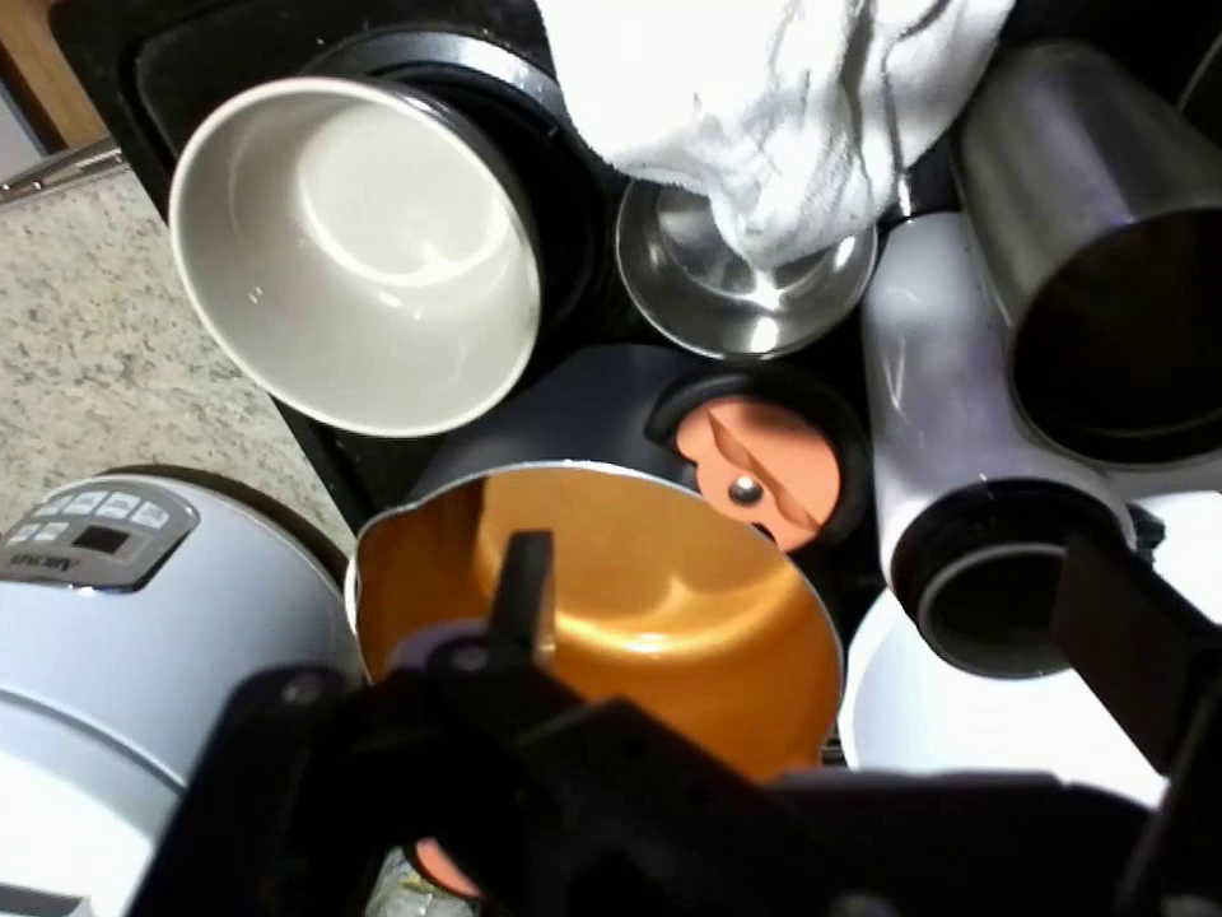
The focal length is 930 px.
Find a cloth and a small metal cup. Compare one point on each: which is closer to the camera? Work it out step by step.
Cloth: pixel (770, 103), depth ≈ 31.5 cm
Small metal cup: pixel (1166, 275), depth ≈ 25.2 cm
Compare the depths: 25.2 < 31.5
Answer: small metal cup
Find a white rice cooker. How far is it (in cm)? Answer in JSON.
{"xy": [7, 736], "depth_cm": 45.9}
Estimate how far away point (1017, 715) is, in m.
0.499
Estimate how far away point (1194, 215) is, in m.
0.236
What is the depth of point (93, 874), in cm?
48.2
